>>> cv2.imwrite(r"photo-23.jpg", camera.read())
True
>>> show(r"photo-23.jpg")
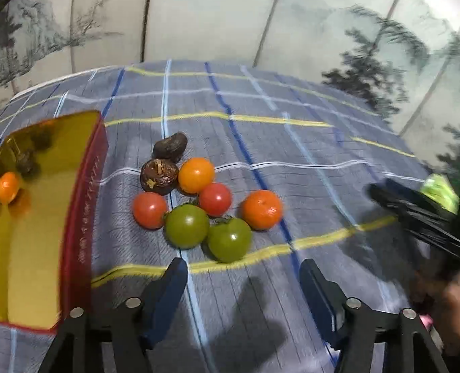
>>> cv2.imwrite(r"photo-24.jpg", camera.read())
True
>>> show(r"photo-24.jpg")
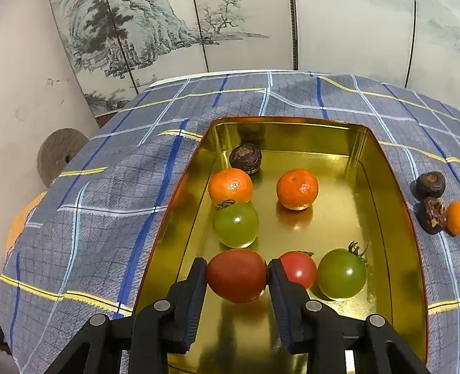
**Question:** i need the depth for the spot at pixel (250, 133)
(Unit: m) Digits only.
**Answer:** 0.238

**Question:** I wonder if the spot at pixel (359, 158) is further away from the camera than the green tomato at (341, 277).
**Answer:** Yes

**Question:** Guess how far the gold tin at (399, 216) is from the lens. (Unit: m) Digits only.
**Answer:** 0.128

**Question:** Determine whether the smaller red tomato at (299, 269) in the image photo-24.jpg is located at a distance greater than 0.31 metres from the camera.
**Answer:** No

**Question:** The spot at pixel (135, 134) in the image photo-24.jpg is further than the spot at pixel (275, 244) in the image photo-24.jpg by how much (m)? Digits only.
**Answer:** 0.177

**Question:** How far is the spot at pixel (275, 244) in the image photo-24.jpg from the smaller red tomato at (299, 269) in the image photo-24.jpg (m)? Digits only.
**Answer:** 0.048

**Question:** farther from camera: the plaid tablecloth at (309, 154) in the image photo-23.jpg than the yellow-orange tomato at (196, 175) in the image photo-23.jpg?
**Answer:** Yes

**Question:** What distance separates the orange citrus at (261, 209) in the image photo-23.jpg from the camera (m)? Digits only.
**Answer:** 0.182

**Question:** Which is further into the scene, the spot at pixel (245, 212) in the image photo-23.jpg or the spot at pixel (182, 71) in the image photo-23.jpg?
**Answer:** spot at pixel (182, 71) in the image photo-23.jpg

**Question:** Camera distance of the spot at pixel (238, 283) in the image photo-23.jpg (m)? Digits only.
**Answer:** 0.159

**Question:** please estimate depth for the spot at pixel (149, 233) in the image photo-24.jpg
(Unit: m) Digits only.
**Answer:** 0.188

